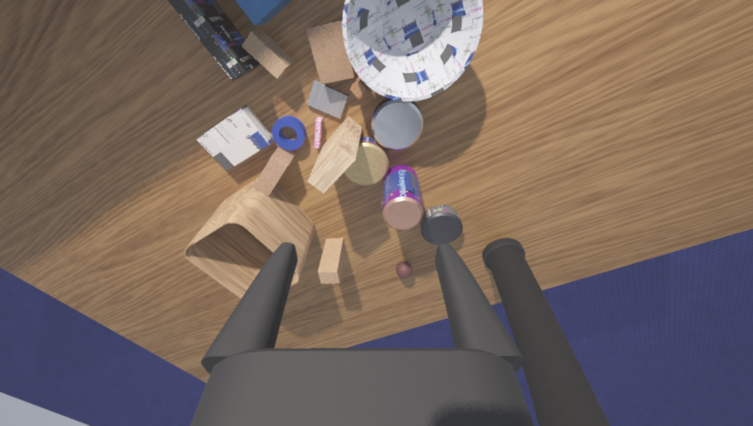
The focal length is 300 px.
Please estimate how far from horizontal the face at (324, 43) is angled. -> 0 deg
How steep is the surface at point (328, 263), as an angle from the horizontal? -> 90 deg
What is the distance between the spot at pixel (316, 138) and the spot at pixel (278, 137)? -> 6.6 centimetres
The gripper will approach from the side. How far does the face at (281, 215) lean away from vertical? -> 0 deg
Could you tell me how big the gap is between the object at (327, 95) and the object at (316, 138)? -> 1.3 centimetres
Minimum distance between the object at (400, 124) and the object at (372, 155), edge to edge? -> 0.5 centimetres
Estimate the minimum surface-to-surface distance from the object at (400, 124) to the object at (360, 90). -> 3.3 centimetres
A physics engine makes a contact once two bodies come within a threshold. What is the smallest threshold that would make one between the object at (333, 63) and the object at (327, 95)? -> 0.5 centimetres
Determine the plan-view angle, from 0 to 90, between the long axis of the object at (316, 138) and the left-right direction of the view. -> 80 deg
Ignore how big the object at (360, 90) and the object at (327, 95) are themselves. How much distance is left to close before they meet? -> 2.0 centimetres
